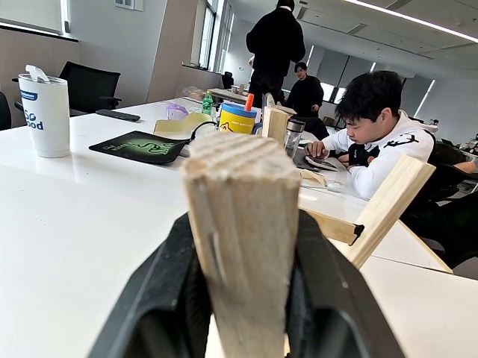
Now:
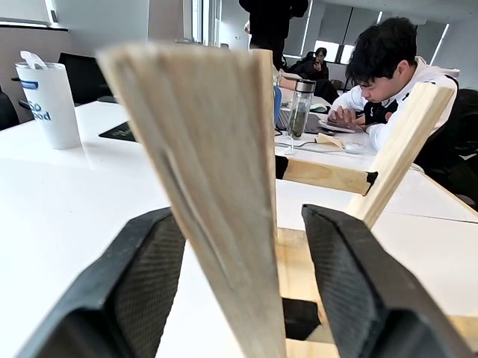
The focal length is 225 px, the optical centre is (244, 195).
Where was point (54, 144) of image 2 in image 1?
[43, 152]
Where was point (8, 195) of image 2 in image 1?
out of view
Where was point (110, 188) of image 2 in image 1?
[91, 203]
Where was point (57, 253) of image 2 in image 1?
[25, 266]
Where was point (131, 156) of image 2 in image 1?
[119, 172]
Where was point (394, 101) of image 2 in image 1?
[376, 146]
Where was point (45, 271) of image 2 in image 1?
[9, 285]
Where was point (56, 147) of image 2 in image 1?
[43, 155]
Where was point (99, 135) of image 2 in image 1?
[89, 147]
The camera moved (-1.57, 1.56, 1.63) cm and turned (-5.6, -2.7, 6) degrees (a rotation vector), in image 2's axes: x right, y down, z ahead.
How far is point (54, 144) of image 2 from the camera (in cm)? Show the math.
In image 1: (43, 152)
Lens distortion: small
Corrected for the turn = (43, 152) rotated by (5.6, 2.7, -6) degrees = (53, 151)
Shift in y = 151 - 144 = 7 px, too small to triangulate
Depth ≈ 53.0 cm
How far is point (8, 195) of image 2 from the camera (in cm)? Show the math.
In image 1: out of view, so can't triangulate
Depth ≈ 36.9 cm
